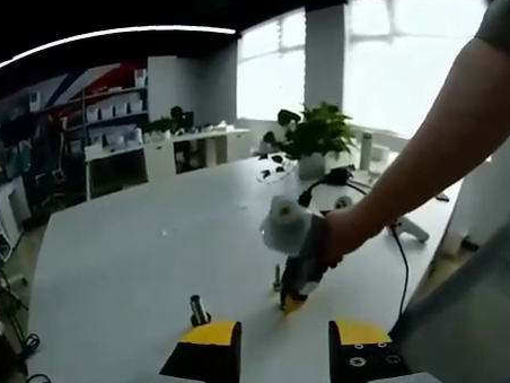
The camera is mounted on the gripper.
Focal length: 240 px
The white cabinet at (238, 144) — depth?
3349 millimeters
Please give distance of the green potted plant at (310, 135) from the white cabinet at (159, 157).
2466 millimeters
